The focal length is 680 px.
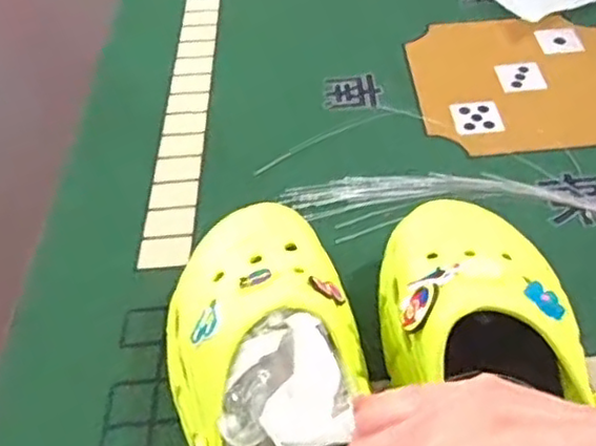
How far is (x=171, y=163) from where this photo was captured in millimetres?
613

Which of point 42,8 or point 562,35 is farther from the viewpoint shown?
point 42,8

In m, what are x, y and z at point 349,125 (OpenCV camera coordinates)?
(0.048, -0.091, 0.628)

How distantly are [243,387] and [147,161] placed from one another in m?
0.311

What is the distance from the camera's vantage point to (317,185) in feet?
1.878

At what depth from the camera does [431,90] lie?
0.647 m

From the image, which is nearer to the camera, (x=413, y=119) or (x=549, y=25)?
(x=413, y=119)

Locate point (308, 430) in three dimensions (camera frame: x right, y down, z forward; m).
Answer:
(0.006, 0.095, 0.331)

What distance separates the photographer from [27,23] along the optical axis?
814 mm

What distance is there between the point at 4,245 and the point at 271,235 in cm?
28.9

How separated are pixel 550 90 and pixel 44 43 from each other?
0.561m

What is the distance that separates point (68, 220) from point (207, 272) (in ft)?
0.652

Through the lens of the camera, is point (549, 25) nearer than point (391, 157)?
No

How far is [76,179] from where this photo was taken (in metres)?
0.584

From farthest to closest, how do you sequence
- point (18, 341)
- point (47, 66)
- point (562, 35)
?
point (47, 66)
point (562, 35)
point (18, 341)

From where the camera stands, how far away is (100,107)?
25.31 inches

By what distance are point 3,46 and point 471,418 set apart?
2.351ft

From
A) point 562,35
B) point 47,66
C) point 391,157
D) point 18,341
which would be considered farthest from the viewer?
point 47,66

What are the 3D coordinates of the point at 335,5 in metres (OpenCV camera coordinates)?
(0.046, -0.265, 0.807)

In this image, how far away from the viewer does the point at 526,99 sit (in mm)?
637

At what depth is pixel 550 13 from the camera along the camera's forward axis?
693 millimetres

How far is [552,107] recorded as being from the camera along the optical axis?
627 mm

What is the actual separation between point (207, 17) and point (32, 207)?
283mm
